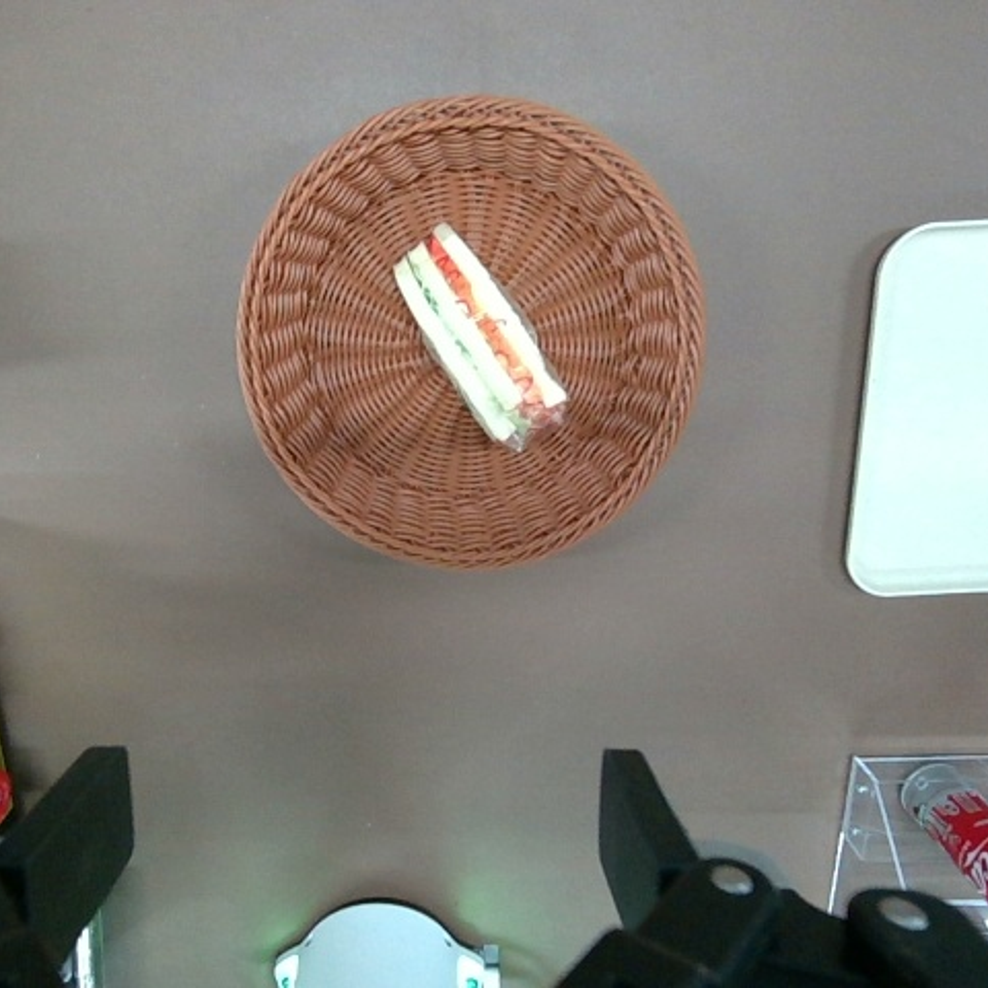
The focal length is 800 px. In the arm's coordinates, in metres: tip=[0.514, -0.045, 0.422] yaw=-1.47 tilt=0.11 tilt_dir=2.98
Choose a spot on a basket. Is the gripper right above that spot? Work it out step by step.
Basket: at (365, 422)
Spot straight below the gripper: (427, 419)
Gap right in the picture ≈ -0.043 m
Gap up in the picture ≈ -0.002 m
Picture right, in the arm's axes = (cos(yaw), sin(yaw)) = (cos(-1.47), sin(-1.47)) = (0.101, -0.995)
Picture up, in the arm's axes = (-sin(yaw), cos(yaw)) = (0.995, 0.101)
Move = gap right × picture right + gap up × picture up = -0.043 × (0.101, -0.995) + (-0.002) × (0.995, 0.101) = (-0.006, 0.043) m
Goal = tip + move = (0.514, -0.045) + (-0.006, 0.043) = (0.508, -0.002) m
Distance to move = √((-0.006)² + 0.043²) = 0.043 m
Lined up (within 0.02 m)? 0.043 ≥ 0.02, so no
